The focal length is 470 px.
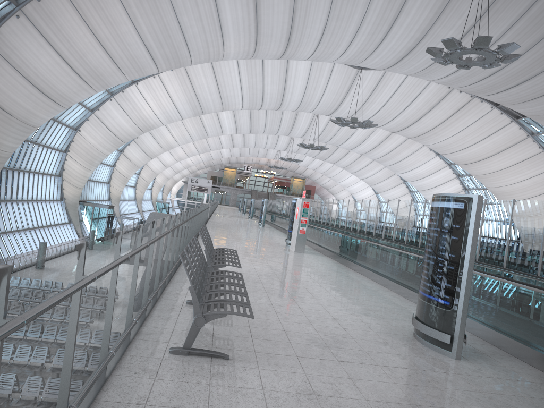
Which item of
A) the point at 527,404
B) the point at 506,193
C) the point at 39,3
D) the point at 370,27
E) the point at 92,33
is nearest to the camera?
the point at 527,404

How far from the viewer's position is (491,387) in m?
4.51

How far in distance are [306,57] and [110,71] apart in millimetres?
12684

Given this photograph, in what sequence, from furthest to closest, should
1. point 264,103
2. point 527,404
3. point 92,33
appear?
point 264,103, point 92,33, point 527,404

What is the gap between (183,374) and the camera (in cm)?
375

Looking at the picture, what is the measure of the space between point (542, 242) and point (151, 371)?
23.0ft

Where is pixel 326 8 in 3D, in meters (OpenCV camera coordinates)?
(2.94, -10.46, 25.23)

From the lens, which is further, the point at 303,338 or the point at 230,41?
the point at 230,41

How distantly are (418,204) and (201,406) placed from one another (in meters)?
11.1

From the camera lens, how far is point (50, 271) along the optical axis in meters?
2.24

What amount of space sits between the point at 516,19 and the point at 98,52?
22379 mm

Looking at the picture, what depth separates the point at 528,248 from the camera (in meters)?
8.35

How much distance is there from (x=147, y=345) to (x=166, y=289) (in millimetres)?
2606

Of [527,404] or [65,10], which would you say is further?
[65,10]

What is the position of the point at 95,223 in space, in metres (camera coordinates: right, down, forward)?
(-18.53, 2.03, 49.41)

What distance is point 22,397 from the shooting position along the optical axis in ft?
6.91

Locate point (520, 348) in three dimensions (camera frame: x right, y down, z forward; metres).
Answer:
(3.04, 1.77, 5.77)

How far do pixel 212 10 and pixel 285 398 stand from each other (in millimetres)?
24394

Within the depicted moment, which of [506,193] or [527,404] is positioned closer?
[527,404]

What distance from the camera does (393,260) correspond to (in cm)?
1048

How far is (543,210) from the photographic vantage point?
8.12 meters

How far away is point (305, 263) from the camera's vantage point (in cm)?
1291

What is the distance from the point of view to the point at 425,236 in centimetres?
1252
